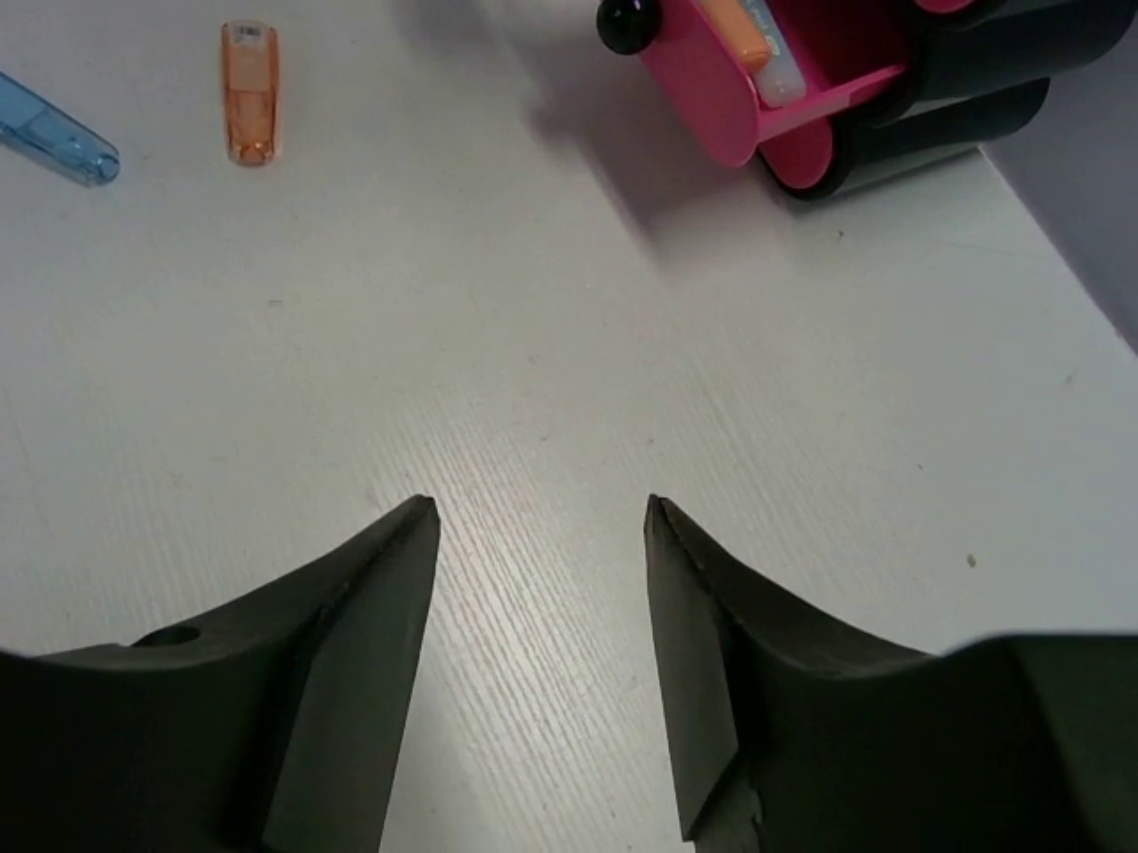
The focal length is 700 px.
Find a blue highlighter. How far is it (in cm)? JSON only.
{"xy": [41, 132], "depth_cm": 30.8}
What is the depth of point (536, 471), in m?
0.322
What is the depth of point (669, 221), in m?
0.398
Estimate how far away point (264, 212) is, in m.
0.334
